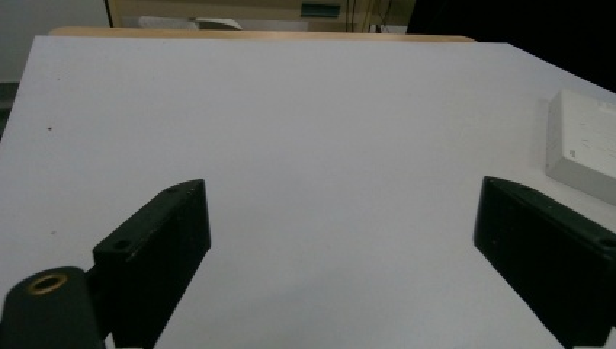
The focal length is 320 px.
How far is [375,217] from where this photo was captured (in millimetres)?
217

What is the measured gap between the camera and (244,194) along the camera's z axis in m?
0.213

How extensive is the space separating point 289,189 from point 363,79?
229mm

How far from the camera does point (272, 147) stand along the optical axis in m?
0.257

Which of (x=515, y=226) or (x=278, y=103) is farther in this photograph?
(x=278, y=103)

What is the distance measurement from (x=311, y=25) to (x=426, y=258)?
4.969ft

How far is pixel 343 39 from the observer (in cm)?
50.4

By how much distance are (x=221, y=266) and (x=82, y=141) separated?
0.487 ft

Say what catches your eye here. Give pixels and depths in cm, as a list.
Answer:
- strip (586, 146): 30.2 cm

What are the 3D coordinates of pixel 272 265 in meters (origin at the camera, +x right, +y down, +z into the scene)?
(-0.020, 0.051, 0.176)

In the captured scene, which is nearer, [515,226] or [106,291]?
[106,291]

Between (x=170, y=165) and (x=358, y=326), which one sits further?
(x=170, y=165)

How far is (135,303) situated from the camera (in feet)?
0.205

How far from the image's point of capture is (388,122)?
12.55 inches

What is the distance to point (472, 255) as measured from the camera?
0.205 m

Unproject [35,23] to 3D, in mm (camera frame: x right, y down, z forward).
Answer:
(-922, -510, 1061)

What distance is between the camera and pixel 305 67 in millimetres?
389

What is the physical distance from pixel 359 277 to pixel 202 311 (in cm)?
8.5
